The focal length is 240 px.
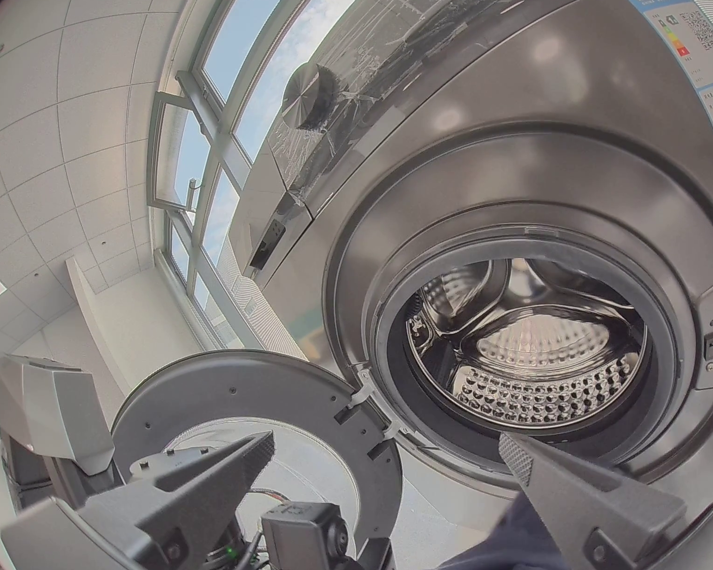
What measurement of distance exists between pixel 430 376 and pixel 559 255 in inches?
11.02

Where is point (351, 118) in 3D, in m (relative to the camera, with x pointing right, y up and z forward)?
(-0.006, 0.130, 0.171)

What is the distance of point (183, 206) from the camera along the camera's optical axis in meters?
2.37

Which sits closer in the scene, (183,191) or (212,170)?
(212,170)

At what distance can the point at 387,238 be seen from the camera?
213mm

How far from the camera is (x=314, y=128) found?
19.2 cm

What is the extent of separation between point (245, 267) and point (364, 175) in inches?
10.28

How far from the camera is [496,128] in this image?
12.3cm

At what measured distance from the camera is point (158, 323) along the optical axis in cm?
309.5

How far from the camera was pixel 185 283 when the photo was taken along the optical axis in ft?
11.28

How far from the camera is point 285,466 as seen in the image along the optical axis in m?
0.24

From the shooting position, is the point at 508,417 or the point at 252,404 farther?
the point at 508,417

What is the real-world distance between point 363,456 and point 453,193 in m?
0.34

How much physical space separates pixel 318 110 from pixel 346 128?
3.2cm

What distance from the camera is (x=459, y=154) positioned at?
5.75 inches

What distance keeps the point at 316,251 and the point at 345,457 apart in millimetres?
274

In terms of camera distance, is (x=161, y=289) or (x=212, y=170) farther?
(x=161, y=289)

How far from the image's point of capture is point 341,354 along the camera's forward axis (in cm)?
33.6

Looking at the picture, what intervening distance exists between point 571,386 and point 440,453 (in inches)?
10.17

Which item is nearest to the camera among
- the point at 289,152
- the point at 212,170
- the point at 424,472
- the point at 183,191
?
the point at 289,152

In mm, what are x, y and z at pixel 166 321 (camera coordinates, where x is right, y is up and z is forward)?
(-2977, -495, 3229)

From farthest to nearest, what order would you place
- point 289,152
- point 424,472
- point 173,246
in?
point 173,246 > point 424,472 > point 289,152

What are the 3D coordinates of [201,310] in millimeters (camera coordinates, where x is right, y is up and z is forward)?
(-2481, -358, 3517)
